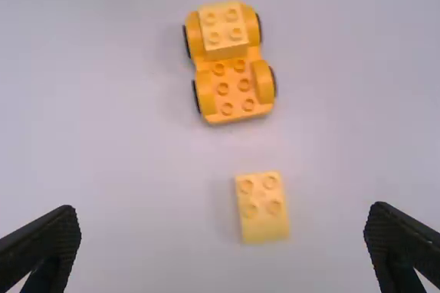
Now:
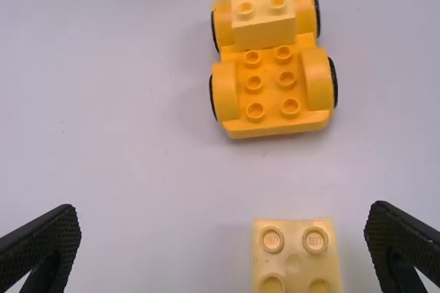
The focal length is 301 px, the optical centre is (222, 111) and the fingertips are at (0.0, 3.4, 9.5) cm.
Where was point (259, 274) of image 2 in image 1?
[241, 205]
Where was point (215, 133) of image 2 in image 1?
[195, 120]
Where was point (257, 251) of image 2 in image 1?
[238, 193]
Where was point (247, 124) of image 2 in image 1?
[222, 116]
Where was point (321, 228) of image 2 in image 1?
[273, 176]
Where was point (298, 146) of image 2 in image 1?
[253, 125]
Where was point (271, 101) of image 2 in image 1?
[236, 100]
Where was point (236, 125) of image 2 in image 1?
[215, 117]
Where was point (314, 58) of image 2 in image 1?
[262, 71]
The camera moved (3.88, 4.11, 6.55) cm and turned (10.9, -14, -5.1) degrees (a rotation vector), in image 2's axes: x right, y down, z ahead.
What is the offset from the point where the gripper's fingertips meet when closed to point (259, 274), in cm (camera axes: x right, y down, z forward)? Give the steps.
Same point in image 1: (241, 205)
Lens distortion: small
Without the rotation = (241, 205) rotated by (-10.9, 14, 5.1) degrees = (310, 284)
Parallax in x = 310 - 259 = 51 px
Pixels from centre = 310 - 222 = 88 px
Depth = (focal length * move right - pixels from centre * move ahead) / parallax = (301 * 3.88 - 88 * 6.55) / 51 = (1167.88 - 576.4) / 51 = 591.48 / 51 = 11.6 cm
Right of the camera = (x - centre x) * depth / focal length = (259 - 222) * 11.6 / 301 = 1.4 cm
Down from the camera = (y - centre y) * depth / focal length = (274 - 111) * 11.6 / 301 = 6.3 cm
Offset = (right, down, depth) - fingertips = (1.4, 6.3, 11.6) - (0.0, 3.4, 9.5) = (1.4, 2.9, 2.1) cm
Between the fingers? no
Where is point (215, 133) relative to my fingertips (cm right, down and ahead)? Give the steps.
Same point in image 1: (195, 120)
Lens distortion: small
Without the rotation = (195, 120) rotated by (-10.9, 14, 5.1) degrees = (266, 180)
Parallax in x = 266 - 215 = 51 px
Pixels from centre = 266 - 222 = 44 px
Depth = (focal length * move right - pixels from centre * move ahead) / parallax = (301 * 3.88 - 44 * 6.55) / 51 = (1167.88 - 288.2) / 51 = 879.68 / 51 = 17.2 cm
Right of the camera = (x - centre x) * depth / focal length = (215 - 222) * 17.2 / 301 = -0.4 cm
Down from the camera = (y - centre y) * depth / focal length = (133 - 111) * 17.2 / 301 = 1.3 cm
Offset = (right, down, depth) - fingertips = (-0.4, 1.3, 17.2) - (0.0, 3.4, 9.5) = (-0.4, -2.1, 7.7) cm
Between the fingers? no
